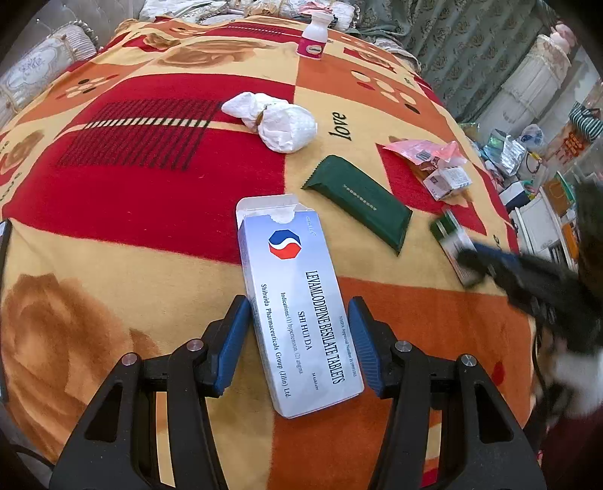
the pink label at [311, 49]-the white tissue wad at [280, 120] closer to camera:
the white tissue wad
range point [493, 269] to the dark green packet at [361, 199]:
11.4cm
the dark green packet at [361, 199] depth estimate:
17.0cm
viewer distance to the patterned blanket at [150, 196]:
13.5cm
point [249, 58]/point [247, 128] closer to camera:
point [247, 128]
